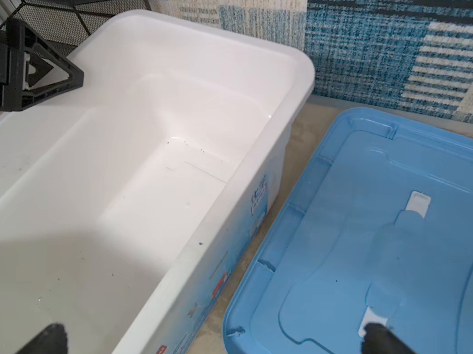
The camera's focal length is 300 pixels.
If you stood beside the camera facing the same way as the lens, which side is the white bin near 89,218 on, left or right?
Left.

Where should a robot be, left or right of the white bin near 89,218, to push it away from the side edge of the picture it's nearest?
Left.

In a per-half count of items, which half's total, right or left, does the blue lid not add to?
Left.

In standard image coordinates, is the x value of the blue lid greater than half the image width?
Yes.

